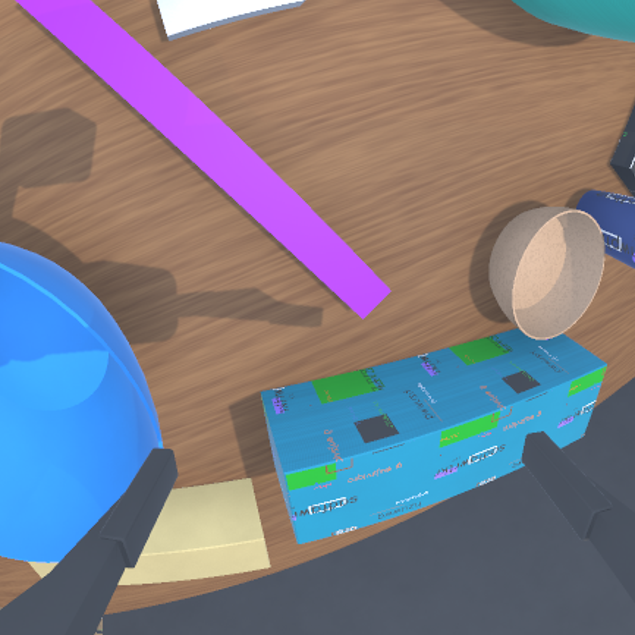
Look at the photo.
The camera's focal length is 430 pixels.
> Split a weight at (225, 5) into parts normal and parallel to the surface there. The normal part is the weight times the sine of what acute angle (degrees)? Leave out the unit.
90
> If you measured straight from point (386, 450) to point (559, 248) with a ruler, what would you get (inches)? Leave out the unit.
7.1
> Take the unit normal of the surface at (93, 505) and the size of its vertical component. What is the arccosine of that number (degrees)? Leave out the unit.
72
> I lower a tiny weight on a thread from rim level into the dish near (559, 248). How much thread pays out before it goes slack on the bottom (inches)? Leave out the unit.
1.2
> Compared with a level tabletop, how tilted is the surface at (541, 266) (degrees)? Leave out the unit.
0
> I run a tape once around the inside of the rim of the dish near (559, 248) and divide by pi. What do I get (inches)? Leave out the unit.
3.2
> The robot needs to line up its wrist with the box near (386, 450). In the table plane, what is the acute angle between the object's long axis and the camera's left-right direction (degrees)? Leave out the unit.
4
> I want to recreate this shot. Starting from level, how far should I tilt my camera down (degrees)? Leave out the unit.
60
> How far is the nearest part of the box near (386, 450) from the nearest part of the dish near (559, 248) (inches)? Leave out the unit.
0.3
